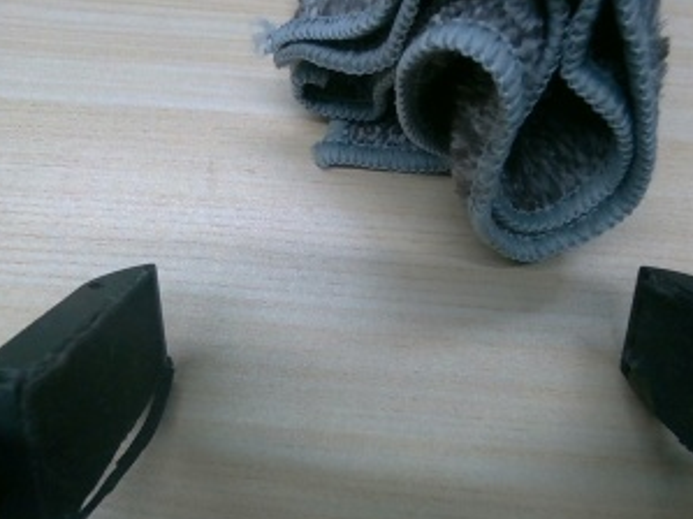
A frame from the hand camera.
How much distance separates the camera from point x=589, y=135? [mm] 90 millimetres.
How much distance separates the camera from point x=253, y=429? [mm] 94 millimetres.
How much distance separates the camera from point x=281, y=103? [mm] 132 millimetres.
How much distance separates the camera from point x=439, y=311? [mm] 105 millimetres.
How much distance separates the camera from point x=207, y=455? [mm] 92 millimetres.
